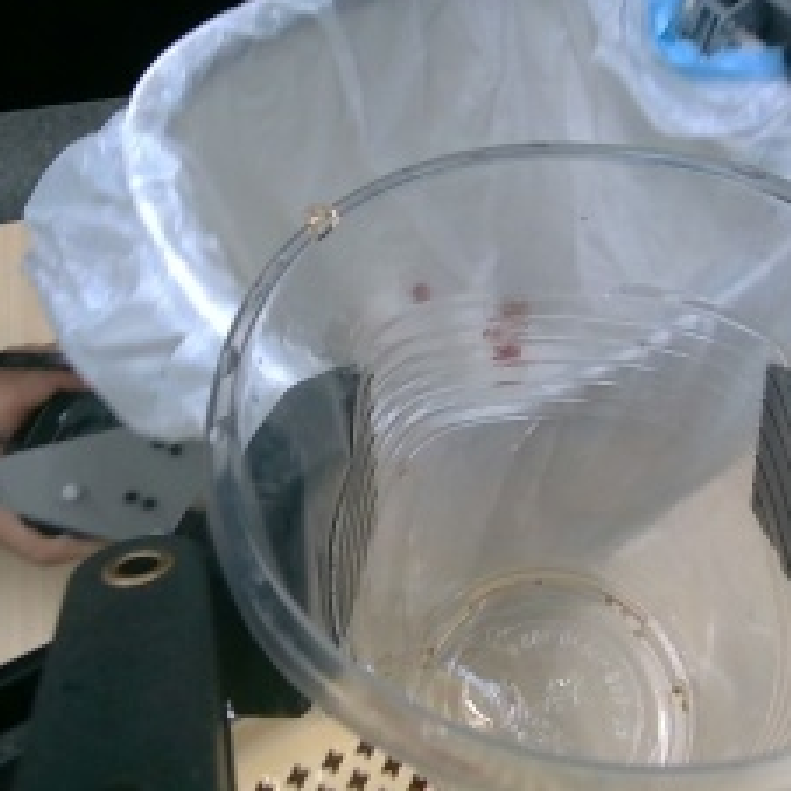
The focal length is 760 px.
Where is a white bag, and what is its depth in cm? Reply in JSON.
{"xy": [432, 54], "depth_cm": 31.3}
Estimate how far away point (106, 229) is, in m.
0.223
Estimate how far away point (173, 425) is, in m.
0.207
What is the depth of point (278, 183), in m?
0.319
